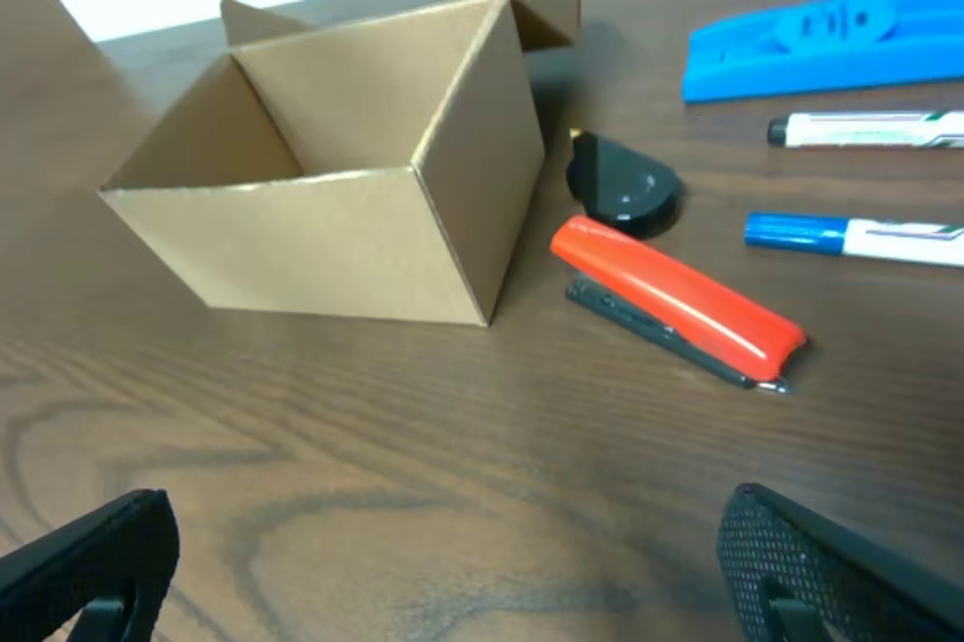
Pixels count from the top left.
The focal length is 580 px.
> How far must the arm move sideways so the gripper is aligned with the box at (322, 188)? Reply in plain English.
The left-right offset of the box at (322, 188) with respect to the end effector is 4.9cm to the left.
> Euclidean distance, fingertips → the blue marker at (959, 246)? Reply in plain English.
Distance from the claw tips to the blue marker at (959, 246) is estimated at 24.1cm.
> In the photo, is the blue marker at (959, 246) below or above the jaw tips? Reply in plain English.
In the photo, the blue marker at (959, 246) is above the jaw tips.
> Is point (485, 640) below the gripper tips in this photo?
Yep.
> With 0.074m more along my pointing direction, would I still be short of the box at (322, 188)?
Yep
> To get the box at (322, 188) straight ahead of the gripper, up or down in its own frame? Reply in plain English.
For pointing at the box at (322, 188), the required vertical shift in the gripper's frame is up.
